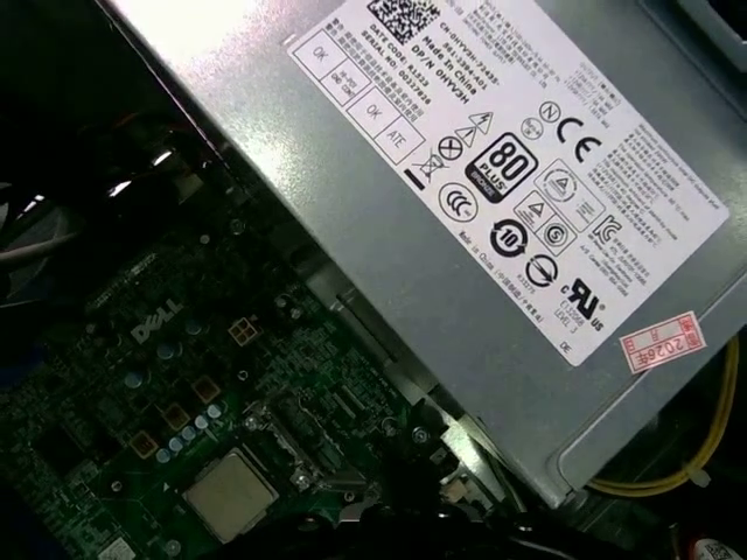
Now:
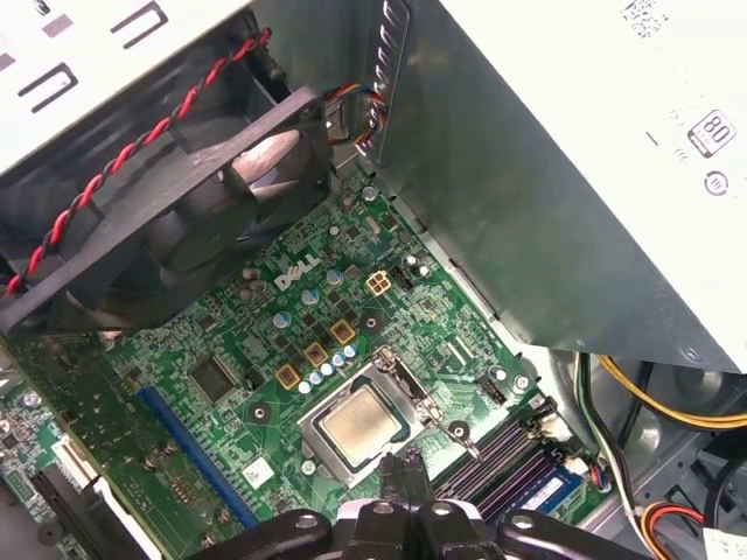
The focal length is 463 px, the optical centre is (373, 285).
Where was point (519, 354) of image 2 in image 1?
[422, 401]
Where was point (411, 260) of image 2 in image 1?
[281, 303]
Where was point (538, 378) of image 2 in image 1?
[444, 428]
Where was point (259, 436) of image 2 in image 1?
[118, 513]
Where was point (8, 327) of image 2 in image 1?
out of view
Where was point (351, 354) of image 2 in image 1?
[216, 414]
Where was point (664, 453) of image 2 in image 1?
[592, 509]
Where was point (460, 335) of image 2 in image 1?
[347, 384]
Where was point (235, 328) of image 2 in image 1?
[86, 389]
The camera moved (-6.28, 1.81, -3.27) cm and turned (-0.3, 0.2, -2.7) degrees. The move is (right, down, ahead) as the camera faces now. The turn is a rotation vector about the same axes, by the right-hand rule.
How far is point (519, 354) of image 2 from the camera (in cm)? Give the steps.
Same point in image 1: (422, 401)
Lens distortion: small
With the camera's turn undone = (422, 401) rotated by (0.3, -0.2, 2.7) degrees = (415, 401)
Disparity in x = 415 - 519 = -104 px
Pixels from centre = 415 - 373 = 42 px
Depth = (focal length × move right - pixels from centre × move ahead) / disparity = (463 × (-6.28) - 42 × (-3.27)) / (-104) = (-2907.64 - (-137.34)) / (-104) = -2770.3 / (-104) = 26.6 cm
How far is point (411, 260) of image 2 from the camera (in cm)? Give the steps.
Same point in image 1: (281, 303)
Lens distortion: small
With the camera's turn undone = (281, 303) rotated by (0.3, -0.2, 2.7) degrees = (279, 296)
Disparity in x = 279 - 411 = -132 px
Pixels from centre = 279 - 373 = -94 px
Depth = (focal length × move right - pixels from centre × move ahead) / disparity = (463 × (-6.28) - (-94) × (-3.27)) / (-132) = (-2907.64 - 307.38) / (-132) = -3215.02 / (-132) = 24.4 cm
